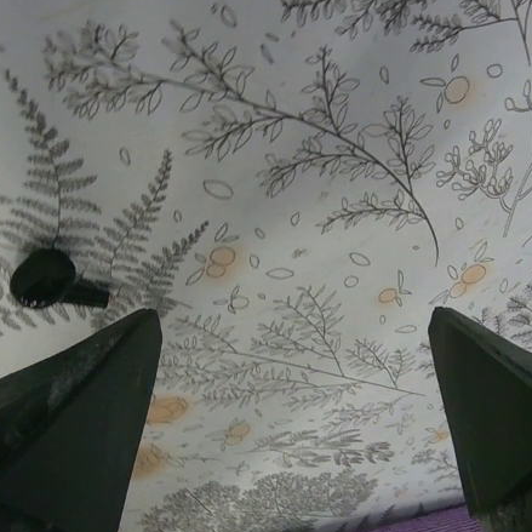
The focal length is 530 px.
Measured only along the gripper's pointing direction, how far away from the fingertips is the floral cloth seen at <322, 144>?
4.9 cm
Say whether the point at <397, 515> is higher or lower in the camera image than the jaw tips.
lower
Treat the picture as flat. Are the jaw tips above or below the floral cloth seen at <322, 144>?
below
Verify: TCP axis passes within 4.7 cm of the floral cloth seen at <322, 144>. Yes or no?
yes
